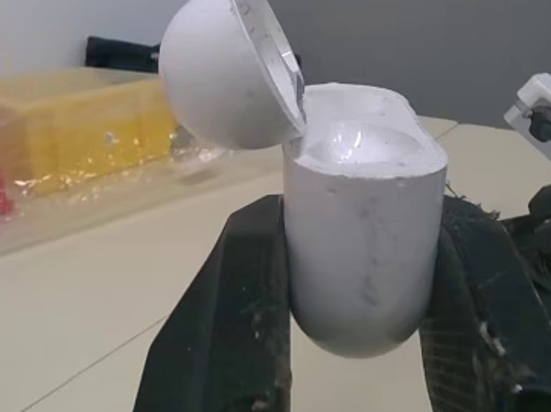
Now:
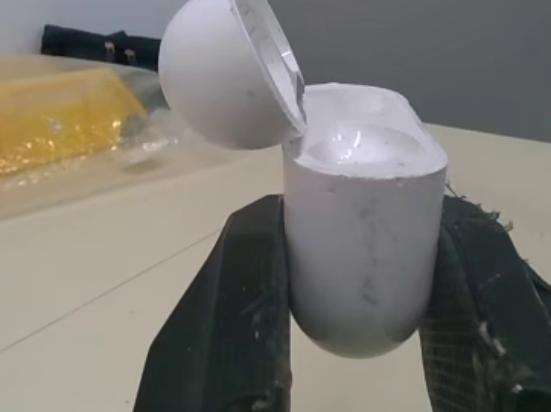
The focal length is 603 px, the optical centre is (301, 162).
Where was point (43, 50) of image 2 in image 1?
[88, 62]
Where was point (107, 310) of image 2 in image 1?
hidden
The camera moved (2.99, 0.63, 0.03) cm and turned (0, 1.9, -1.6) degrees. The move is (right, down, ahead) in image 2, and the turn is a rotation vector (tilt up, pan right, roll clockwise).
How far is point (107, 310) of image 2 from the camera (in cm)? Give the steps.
Match in image 1: hidden, so can't triangulate
Estimated depth ≈ 31.3 cm
